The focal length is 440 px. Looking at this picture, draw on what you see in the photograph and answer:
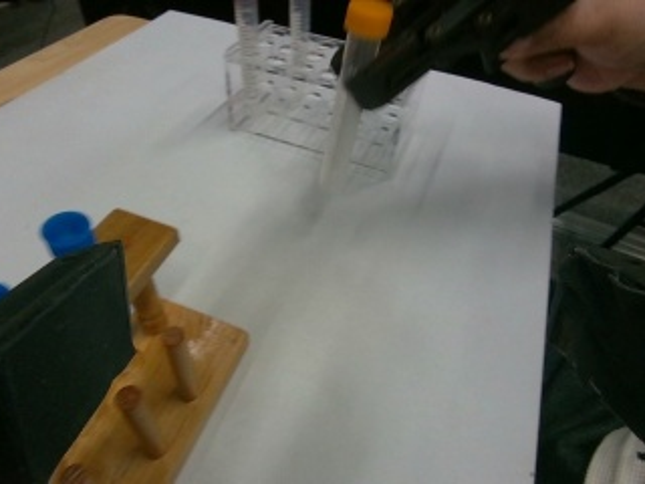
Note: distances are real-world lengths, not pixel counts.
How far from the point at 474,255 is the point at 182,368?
0.724 ft

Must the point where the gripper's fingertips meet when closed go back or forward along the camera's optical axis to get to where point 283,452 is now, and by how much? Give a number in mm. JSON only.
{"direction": "forward", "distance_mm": 104}

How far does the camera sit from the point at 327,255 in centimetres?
31.0

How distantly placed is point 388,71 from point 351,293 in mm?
139

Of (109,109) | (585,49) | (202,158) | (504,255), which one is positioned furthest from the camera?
(109,109)

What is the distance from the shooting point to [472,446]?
229 millimetres

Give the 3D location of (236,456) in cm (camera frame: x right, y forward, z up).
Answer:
(-4.3, 21.5, -10.7)

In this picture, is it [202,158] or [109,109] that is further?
[109,109]

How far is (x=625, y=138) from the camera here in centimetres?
123.8

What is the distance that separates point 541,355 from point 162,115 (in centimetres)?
36.9

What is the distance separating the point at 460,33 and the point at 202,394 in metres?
0.212

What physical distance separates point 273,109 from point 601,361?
0.336 metres

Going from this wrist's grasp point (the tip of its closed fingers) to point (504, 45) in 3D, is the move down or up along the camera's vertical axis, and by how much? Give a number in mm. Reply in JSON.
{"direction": "up", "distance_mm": 96}

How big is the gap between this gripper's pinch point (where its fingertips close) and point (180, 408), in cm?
14.4

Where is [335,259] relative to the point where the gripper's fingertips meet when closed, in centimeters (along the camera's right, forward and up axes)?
(0.5, 19.4, -0.4)

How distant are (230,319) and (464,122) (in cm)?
31.4

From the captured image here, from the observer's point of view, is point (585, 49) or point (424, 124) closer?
point (585, 49)

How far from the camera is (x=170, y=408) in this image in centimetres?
21.2

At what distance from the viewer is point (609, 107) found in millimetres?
1200

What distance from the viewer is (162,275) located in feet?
0.935

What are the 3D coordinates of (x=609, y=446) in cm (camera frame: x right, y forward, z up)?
(17.4, 27.3, -12.4)

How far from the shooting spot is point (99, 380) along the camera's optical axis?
73 mm

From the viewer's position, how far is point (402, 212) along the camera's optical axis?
34.6 centimetres

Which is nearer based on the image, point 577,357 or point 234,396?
point 577,357

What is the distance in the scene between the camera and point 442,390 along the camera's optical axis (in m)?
0.248

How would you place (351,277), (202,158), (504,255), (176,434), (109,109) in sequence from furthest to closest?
1. (109,109)
2. (202,158)
3. (504,255)
4. (351,277)
5. (176,434)

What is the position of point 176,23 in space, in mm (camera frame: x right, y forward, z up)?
(-189, 553, 282)
